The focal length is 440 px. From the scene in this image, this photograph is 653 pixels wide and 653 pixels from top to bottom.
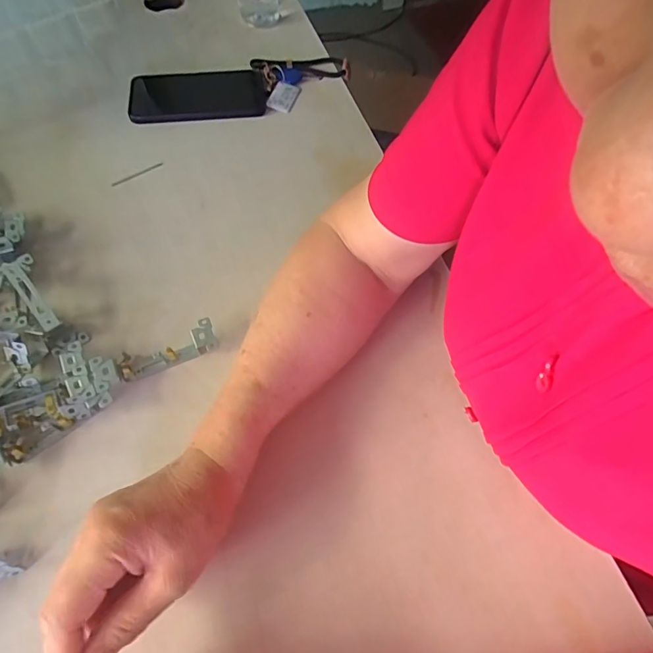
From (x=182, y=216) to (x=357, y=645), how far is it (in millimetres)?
430

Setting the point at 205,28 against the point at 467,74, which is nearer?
the point at 467,74

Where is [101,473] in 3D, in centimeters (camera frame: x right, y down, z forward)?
(-18.2, 11.9, 35.7)

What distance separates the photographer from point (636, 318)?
209 millimetres

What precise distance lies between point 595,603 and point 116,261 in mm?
510

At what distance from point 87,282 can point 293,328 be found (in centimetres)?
23.9

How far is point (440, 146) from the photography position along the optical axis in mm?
288

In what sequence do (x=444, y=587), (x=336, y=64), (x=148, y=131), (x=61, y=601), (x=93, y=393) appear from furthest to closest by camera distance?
(x=336, y=64) → (x=148, y=131) → (x=93, y=393) → (x=444, y=587) → (x=61, y=601)

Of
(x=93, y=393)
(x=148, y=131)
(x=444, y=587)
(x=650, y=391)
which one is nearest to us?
(x=650, y=391)

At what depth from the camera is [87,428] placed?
37.4cm

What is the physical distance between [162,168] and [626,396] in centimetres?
50.2

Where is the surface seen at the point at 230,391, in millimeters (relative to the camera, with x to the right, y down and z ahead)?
(-72, 49, 331)

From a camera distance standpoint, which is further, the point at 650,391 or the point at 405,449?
the point at 405,449

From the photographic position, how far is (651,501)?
0.21 metres

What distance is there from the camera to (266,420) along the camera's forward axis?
33.0 cm

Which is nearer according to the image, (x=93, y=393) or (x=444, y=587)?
(x=444, y=587)

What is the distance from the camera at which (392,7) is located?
2051 millimetres

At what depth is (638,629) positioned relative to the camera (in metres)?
0.32

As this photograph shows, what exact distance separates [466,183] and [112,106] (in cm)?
50.2

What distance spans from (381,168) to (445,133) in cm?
7.0

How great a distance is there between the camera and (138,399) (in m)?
0.39

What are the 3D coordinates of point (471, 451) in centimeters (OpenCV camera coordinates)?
(12.4, 10.6, 37.7)

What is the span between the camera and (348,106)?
0.57 metres
